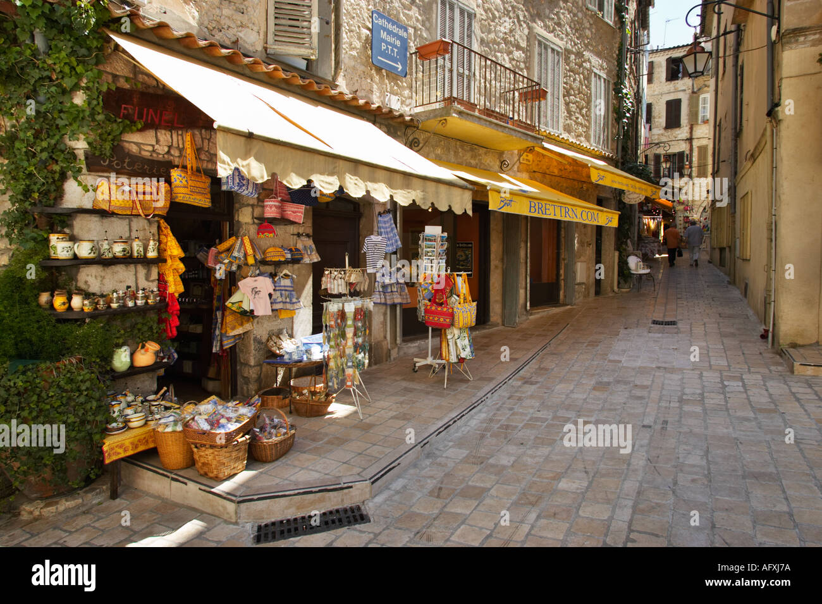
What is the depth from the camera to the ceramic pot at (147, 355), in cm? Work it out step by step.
Opposite edges: (132, 354), (156, 354)
True span parallel to the image plane: about 23.5 cm
Apparent span = 156 - 132 = 24 px
Focal length: about 540 px
Depth = focal length * true span / apparent span = 540 * 23.5 / 24 = 528.8 cm
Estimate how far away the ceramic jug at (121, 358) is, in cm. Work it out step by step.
Opposite edges: (121, 346), (121, 372)
True span parallel to the image plane: about 23.5 cm
Apparent span = 372 - 346 = 26 px
Depth = focal length * true span / apparent span = 540 * 23.5 / 26 = 488.1 cm
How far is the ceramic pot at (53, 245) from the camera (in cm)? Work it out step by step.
Opposite edges: (58, 233), (58, 258)
True span parallel to the image plane: about 22.2 cm
Apparent span = 258 - 233 = 25 px
Depth = focal length * true span / apparent span = 540 * 22.2 / 25 = 479.5 cm
